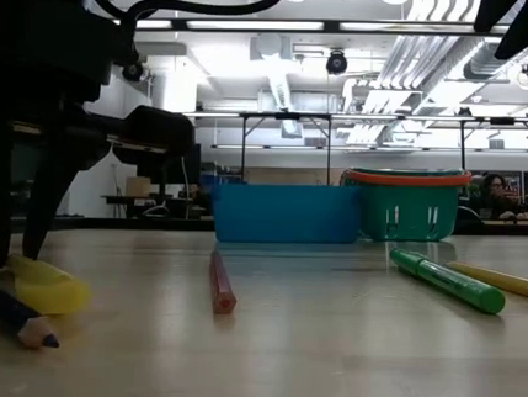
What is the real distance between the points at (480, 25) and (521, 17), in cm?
4.7
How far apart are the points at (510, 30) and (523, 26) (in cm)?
1.0
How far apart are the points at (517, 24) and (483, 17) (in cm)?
4.1
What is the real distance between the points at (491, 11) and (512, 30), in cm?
3.7
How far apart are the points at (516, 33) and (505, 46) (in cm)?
1.1
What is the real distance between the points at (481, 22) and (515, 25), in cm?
4.1
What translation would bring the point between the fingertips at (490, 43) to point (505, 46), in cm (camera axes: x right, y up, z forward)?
1.4, 0.0, 0.7
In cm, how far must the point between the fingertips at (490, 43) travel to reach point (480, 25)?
1.8
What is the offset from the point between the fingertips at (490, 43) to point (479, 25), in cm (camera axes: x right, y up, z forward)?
-1.2, 1.0, -0.9
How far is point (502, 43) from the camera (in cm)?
29.9
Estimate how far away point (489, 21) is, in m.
0.274
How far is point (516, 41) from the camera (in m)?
0.291
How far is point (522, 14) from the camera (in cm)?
30.3
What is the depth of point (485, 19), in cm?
27.7
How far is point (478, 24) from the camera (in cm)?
28.2
